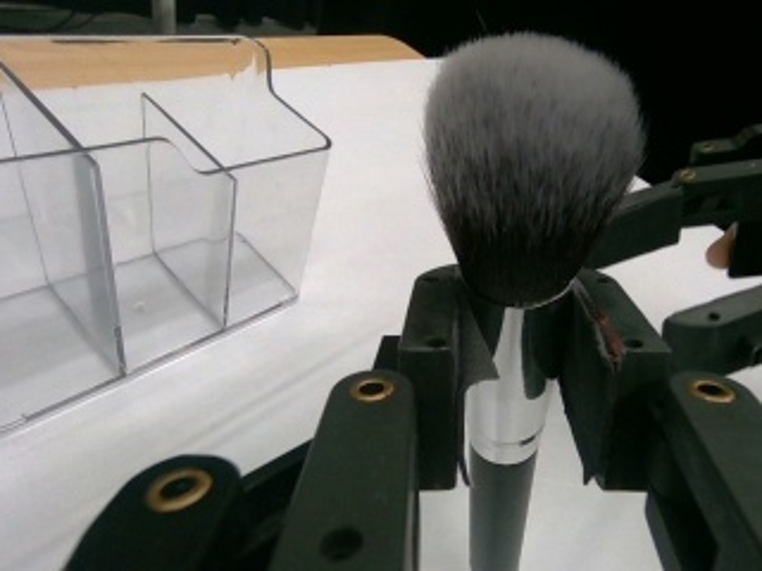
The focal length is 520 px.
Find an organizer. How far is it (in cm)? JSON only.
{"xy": [139, 172], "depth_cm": 14.3}
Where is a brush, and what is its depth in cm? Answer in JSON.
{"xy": [534, 139], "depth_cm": 6.8}
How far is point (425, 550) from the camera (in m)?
0.189
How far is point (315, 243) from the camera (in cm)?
28.8
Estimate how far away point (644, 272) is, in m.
0.391
